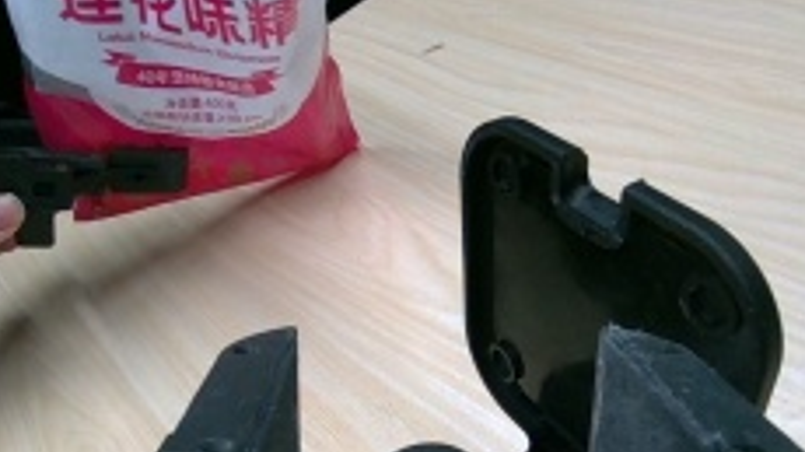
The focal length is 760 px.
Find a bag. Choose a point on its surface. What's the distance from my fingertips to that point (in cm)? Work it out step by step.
Where the fingertips would meet: at (444, 384), depth: about 11.2 cm
Bag: at (166, 8), depth: about 31.2 cm
Forward = object depth - fingertip depth = 31.2 - 11.2 = 20.0 cm
Right of the fingertips: about -9.8 cm
Down from the fingertips: about -14.3 cm
Straight-line distance = sqrt(forward^2 + right^2 + down^2) = sqrt(20.0^2 + (-9.8)^2 + (-14.3)^2) = 26.5 cm
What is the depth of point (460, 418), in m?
0.296
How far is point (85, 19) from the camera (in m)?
0.310
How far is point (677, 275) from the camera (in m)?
0.113
